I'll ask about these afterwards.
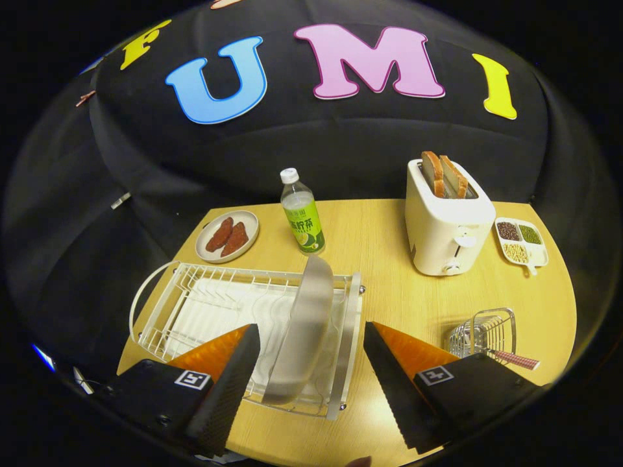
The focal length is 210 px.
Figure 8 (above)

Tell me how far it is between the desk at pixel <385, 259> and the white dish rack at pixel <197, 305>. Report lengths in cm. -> Approx. 42.0 cm
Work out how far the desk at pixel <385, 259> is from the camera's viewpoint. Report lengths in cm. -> Approx. 40.8 cm
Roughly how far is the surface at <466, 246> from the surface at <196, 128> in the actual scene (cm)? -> Approx. 74.5 cm
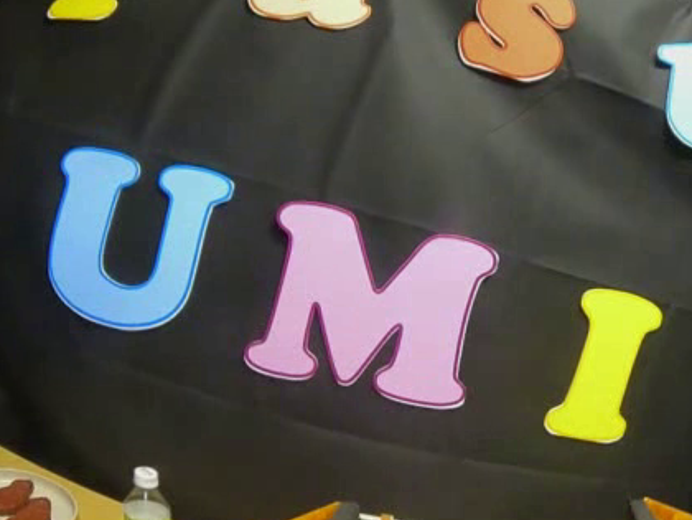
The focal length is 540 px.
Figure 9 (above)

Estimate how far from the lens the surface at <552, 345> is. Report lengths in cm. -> Approx. 81.2 cm
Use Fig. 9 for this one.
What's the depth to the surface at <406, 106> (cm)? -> Approx. 85.4 cm
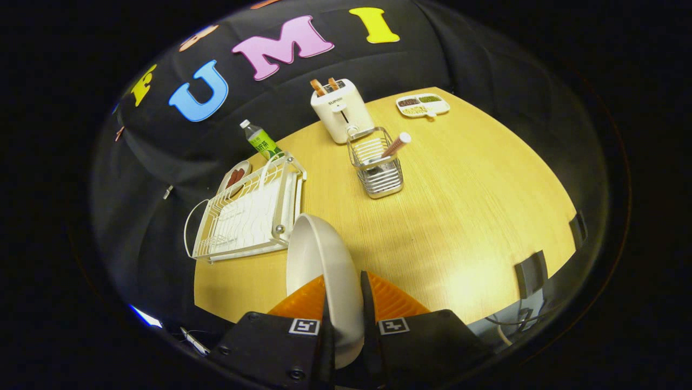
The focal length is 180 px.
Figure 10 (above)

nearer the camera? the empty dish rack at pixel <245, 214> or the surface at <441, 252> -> The surface at <441, 252>
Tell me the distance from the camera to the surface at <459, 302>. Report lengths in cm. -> Approx. 18.2 cm
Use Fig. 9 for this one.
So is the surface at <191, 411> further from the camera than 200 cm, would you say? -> No
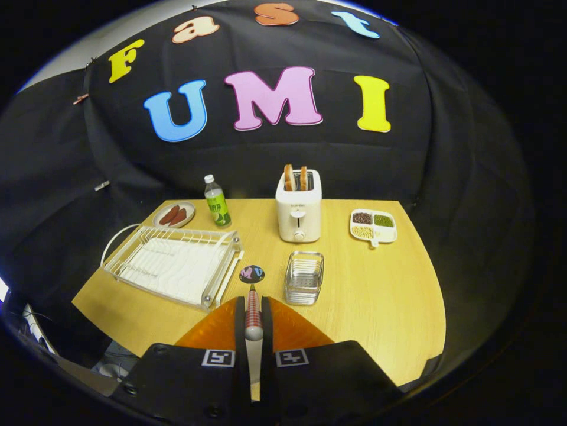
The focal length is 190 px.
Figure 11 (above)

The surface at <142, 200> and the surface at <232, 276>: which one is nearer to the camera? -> The surface at <232, 276>
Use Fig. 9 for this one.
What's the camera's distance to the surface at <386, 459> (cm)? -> Approx. 80.3 cm
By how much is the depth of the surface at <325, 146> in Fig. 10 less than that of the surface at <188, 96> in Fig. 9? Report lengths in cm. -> 35.2 cm
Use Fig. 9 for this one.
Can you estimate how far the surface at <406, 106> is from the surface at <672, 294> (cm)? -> Approx. 59.5 cm
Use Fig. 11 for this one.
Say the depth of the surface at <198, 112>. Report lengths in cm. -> Approx. 63.9 cm
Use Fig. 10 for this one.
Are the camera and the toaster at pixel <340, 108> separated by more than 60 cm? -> No
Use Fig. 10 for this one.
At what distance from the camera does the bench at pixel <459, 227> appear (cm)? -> Approx. 24.8 cm
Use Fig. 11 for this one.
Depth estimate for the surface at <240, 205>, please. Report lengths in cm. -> Approx. 78.3 cm
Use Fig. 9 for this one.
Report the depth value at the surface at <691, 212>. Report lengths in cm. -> Approx. 82.9 cm
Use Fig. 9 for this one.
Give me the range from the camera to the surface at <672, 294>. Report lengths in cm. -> Approx. 81.4 cm
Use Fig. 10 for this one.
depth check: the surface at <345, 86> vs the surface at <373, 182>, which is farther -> The surface at <345, 86>
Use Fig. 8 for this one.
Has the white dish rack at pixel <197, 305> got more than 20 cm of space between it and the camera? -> Yes
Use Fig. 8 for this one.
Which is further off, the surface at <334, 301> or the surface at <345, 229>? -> The surface at <345, 229>
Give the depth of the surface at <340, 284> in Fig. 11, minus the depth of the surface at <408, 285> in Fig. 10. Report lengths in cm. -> 20.3 cm
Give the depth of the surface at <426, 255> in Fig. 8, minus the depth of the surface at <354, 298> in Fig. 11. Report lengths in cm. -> -6.3 cm
